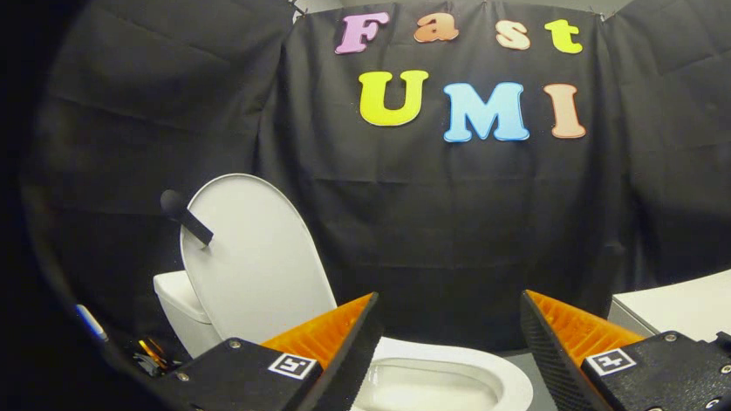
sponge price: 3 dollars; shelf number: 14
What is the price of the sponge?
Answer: The sponge costs 3 dollars.
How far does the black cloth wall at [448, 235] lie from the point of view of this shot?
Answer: From where the picture was taken, the black cloth wall at [448, 235] is about 1129 mm away.
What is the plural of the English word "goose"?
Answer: Geese
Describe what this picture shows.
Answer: A gripper with two orange and black fingers faces a white toilet with its lid raised, in front of black cloth hung with colourful letters reading "Fast UMI".
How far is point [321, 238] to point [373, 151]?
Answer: The estimated distance from point [373, 151] to point [321, 238] is 494 mm.
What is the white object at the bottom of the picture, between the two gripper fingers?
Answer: It is the bowl of a white toilet.
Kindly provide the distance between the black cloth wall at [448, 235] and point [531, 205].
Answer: The distance from the black cloth wall at [448, 235] to point [531, 205] is 378 mm.
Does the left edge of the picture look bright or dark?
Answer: The left edge looks very dark.
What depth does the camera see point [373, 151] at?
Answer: The distance from the camera to point [373, 151] is 1199 mm.
